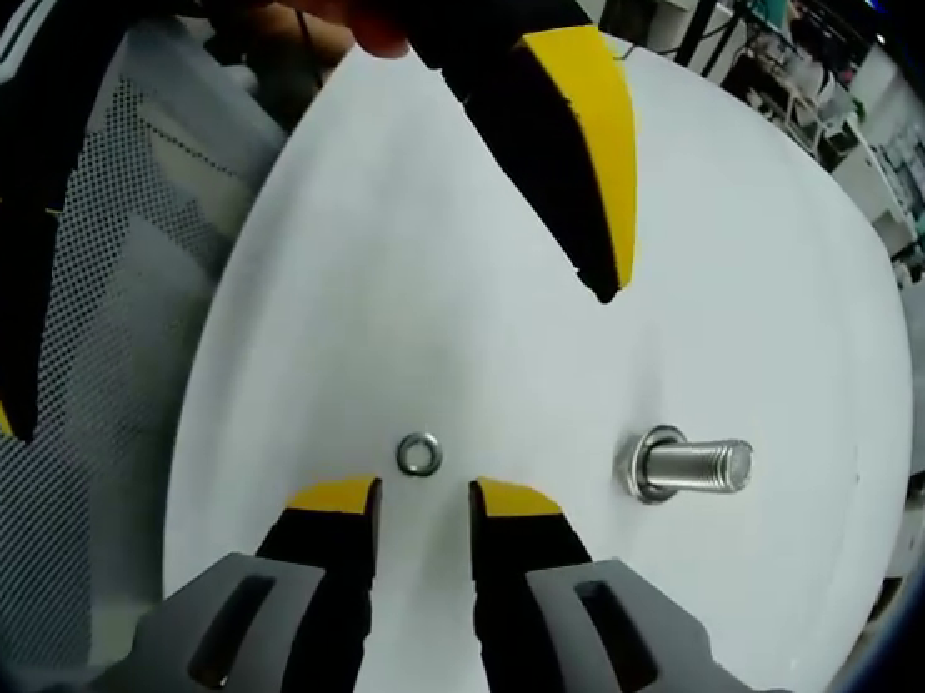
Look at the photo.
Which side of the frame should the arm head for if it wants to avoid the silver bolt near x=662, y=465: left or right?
left
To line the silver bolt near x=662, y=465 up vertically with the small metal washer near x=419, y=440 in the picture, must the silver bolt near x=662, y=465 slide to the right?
no
